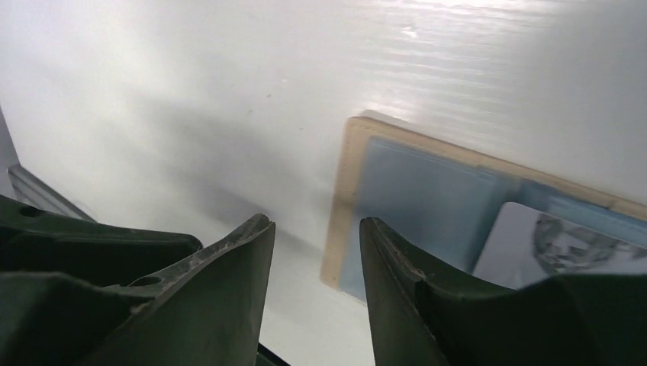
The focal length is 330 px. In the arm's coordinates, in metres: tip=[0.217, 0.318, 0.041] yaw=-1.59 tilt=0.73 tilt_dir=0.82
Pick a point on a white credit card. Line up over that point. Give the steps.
White credit card: pixel (540, 247)
Where the gripper would land: (348, 197)
Gap right in the image ~ 0.086 m
Gap up in the image ~ 0.005 m (as if seen from straight overhead; perspective puts the point's pixel below the landing spot)
Image right, in the arm's axes = (cos(yaw), sin(yaw)) = (cos(-1.59), sin(-1.59)) = (-0.019, -1.000)
Image up, in the arm's axes = (-sin(yaw), cos(yaw)) = (1.000, -0.019)
Move = gap right * image right + gap up * image up = 0.086 * (-0.019, -1.000) + 0.005 * (1.000, -0.019) = (0.003, -0.086) m
Goal = tip + move = (0.217, 0.318) + (0.003, -0.086) = (0.220, 0.232) m
Distance to move = sqrt(0.003**2 + (-0.086)**2) = 0.086 m
Lined up before the move (within 0.02 m)? 0.086 >= 0.02, so no
